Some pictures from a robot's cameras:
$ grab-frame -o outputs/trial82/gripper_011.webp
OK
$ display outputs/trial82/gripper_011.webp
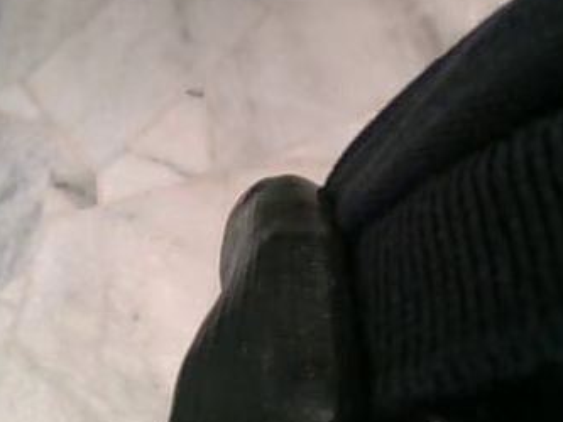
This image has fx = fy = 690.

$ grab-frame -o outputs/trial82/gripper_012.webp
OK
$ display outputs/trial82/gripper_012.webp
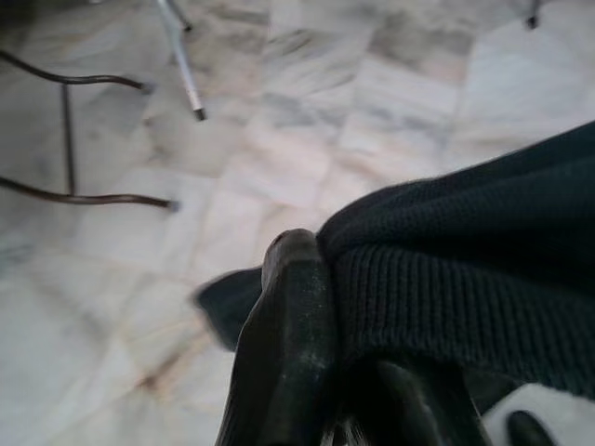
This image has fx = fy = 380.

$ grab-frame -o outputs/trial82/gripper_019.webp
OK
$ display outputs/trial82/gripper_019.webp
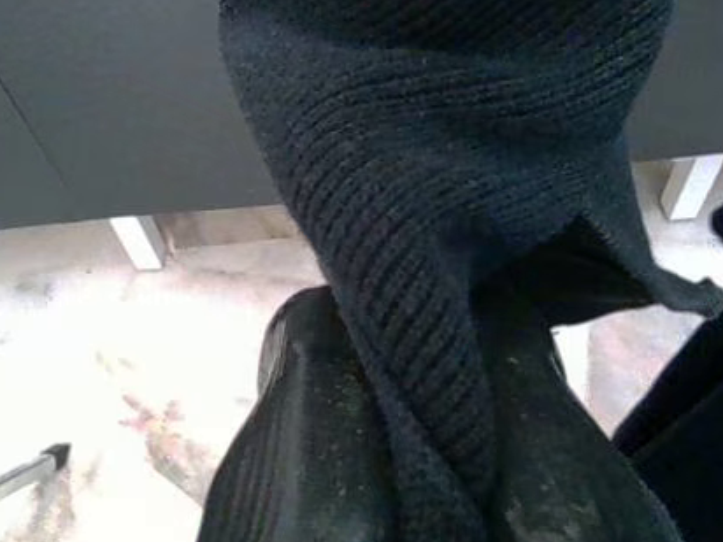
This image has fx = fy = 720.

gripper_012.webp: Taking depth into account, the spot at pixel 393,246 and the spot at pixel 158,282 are 33.5 in apart.
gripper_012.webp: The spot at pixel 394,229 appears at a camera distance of 2.6 in.
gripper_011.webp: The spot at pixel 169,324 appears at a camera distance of 33.3 in.
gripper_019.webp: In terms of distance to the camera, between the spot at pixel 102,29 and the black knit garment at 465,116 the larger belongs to the spot at pixel 102,29.
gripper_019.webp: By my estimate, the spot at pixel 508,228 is 2.7 in from the camera.
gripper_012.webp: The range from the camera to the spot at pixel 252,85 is 41.7 in.
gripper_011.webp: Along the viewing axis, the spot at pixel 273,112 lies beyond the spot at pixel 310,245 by 33.6 in.
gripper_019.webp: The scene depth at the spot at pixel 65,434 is 32.8 in.
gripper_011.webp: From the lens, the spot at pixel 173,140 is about 37.8 in away.
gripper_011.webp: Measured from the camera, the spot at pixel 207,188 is 35.8 in away.
